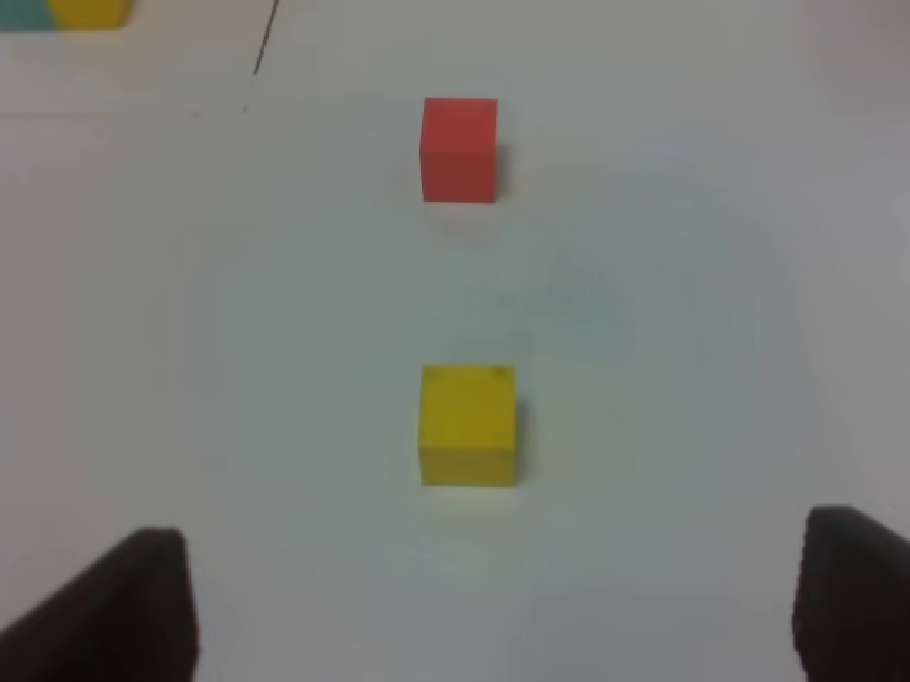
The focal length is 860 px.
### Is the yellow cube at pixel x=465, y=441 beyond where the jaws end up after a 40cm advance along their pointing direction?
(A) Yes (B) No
(B) No

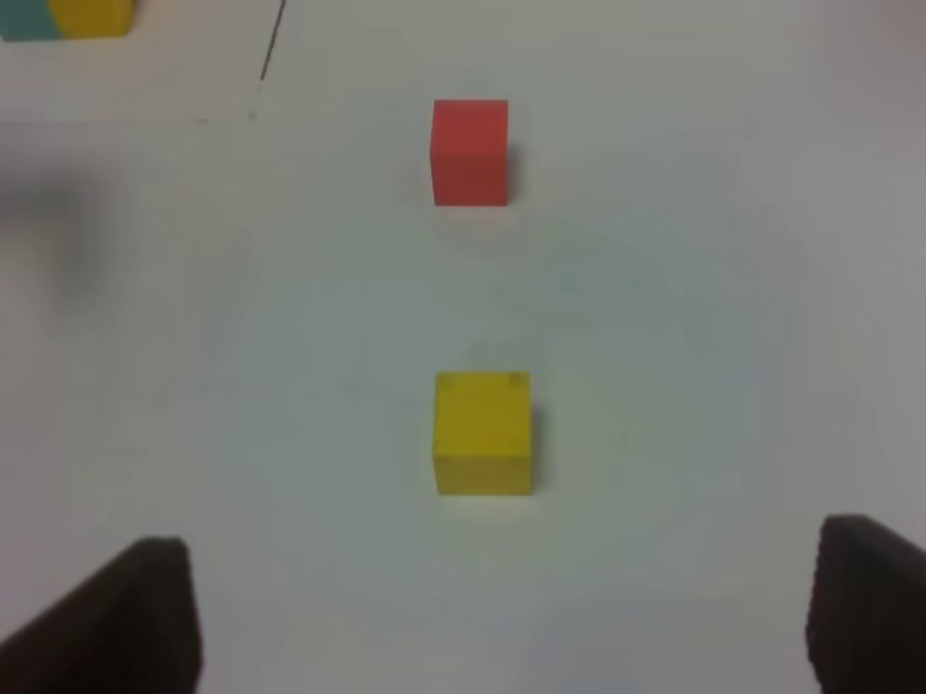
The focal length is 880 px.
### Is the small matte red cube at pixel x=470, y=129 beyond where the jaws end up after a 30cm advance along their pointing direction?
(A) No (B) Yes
(B) Yes

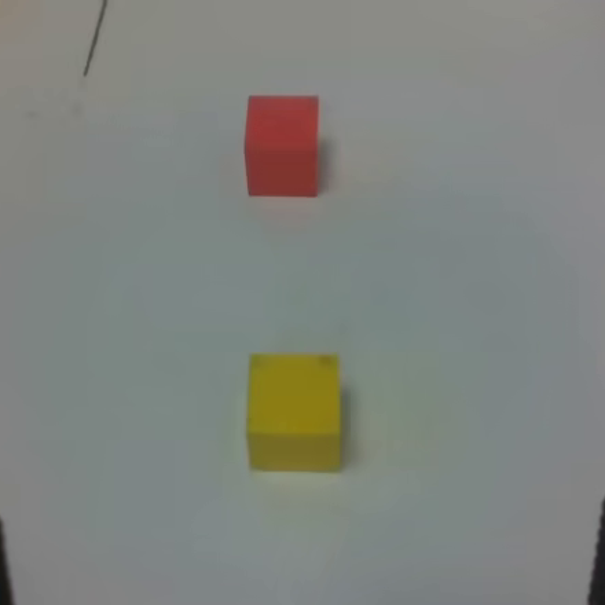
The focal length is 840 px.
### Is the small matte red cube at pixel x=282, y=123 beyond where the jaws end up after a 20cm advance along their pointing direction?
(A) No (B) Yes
(B) Yes

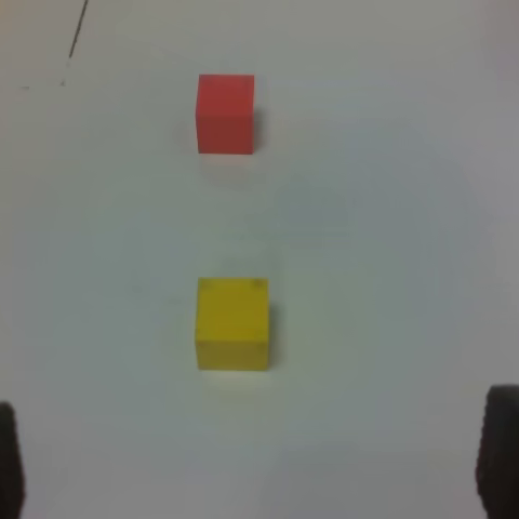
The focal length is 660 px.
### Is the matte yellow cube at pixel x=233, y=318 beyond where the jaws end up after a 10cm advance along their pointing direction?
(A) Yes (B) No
(A) Yes

